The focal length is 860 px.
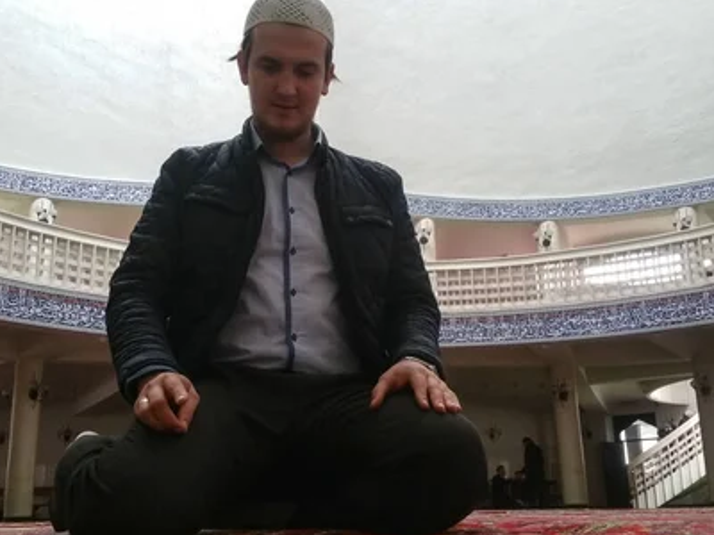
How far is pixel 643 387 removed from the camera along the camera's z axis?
12028mm

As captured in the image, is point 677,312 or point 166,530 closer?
point 166,530

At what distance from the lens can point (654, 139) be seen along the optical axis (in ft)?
34.8

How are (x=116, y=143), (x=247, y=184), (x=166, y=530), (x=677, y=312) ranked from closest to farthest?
(x=166, y=530) < (x=247, y=184) < (x=677, y=312) < (x=116, y=143)

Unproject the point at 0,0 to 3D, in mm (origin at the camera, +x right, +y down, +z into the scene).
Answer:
(-4303, -3225, 10309)

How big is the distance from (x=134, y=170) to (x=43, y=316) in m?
3.72

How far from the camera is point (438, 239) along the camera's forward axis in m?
11.1

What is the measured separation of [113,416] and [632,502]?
6913 millimetres

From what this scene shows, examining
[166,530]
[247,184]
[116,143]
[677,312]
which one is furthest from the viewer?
[116,143]

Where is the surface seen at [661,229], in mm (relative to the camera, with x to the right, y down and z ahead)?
(3619, -457, 10402)

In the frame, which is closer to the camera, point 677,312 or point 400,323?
point 400,323

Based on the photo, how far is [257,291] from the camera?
1.76m

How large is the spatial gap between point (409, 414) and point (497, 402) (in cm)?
1043

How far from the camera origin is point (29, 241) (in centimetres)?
726

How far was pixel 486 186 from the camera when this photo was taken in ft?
36.6

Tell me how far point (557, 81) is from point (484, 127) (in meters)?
1.08

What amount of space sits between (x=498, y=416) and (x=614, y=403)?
6.96 ft

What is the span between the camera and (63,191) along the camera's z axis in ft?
32.5

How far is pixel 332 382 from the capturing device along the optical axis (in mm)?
1680

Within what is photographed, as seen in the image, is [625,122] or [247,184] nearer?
[247,184]

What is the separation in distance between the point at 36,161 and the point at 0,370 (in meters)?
2.52

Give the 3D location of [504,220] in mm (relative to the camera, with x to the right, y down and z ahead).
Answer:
(1848, -594, 10914)

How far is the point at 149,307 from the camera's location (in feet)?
5.38
